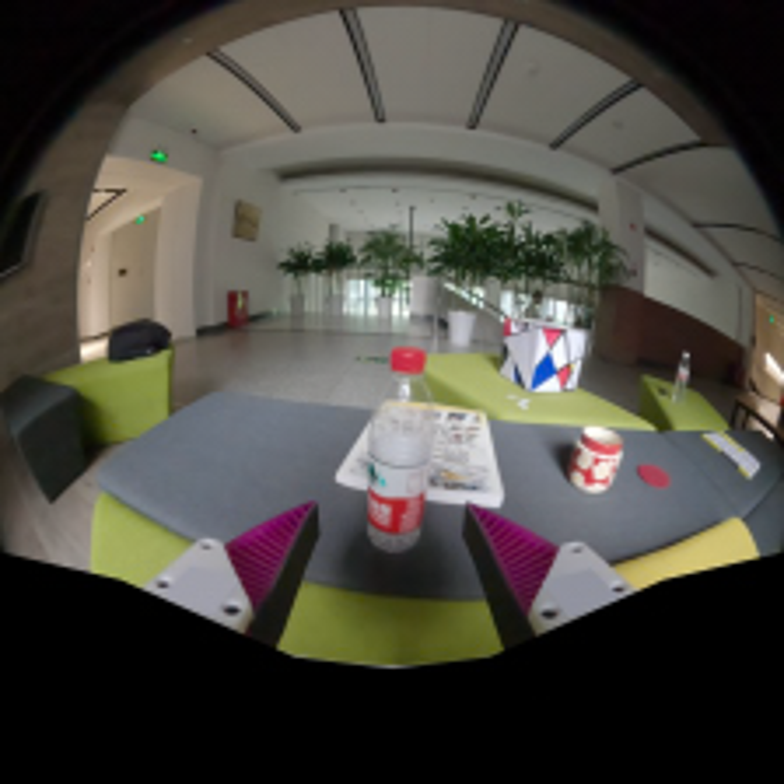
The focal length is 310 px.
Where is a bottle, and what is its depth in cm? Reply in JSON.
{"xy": [400, 428], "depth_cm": 27.3}
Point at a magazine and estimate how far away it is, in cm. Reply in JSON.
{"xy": [463, 467], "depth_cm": 47.5}
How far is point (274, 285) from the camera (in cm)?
598.1
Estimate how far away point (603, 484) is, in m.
0.405
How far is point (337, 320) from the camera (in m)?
5.422
